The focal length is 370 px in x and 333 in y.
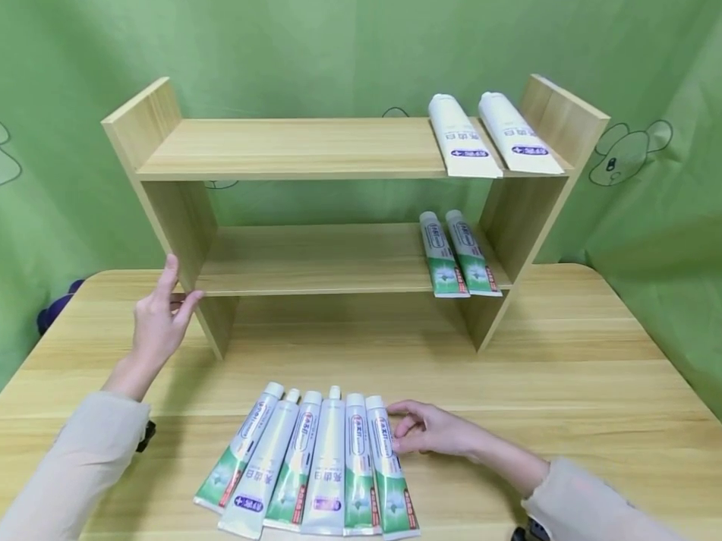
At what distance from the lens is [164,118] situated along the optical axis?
0.38m

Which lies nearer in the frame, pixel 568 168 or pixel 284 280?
pixel 568 168

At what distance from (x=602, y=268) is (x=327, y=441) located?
62.6 centimetres

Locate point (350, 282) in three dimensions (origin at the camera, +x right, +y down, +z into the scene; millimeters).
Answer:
(-13, 17, 466)

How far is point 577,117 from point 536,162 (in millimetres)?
61

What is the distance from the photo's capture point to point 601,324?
2.124ft

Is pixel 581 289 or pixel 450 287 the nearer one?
pixel 450 287

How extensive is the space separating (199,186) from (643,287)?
73.0 cm

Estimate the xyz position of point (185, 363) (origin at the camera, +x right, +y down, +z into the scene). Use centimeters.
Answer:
(-27.1, 16.0, 55.8)

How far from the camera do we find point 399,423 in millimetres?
491

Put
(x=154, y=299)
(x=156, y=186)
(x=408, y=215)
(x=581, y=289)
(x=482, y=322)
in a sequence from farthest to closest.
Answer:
(x=581, y=289) > (x=408, y=215) > (x=482, y=322) > (x=154, y=299) > (x=156, y=186)

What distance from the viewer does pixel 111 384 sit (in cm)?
37.8

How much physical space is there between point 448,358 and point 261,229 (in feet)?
1.20

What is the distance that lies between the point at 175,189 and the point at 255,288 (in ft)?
0.51

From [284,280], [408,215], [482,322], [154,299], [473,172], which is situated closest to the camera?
[473,172]

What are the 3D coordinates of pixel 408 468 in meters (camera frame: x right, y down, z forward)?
(0.058, 0.271, 0.456)

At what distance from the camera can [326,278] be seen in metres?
0.47

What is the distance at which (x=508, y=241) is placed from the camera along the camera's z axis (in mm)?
476

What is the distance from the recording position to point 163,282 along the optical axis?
0.40 metres

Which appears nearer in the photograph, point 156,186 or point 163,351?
point 156,186

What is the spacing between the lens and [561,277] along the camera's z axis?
727 mm

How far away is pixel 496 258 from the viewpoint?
0.51 meters

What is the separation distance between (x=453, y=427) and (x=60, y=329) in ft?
2.07
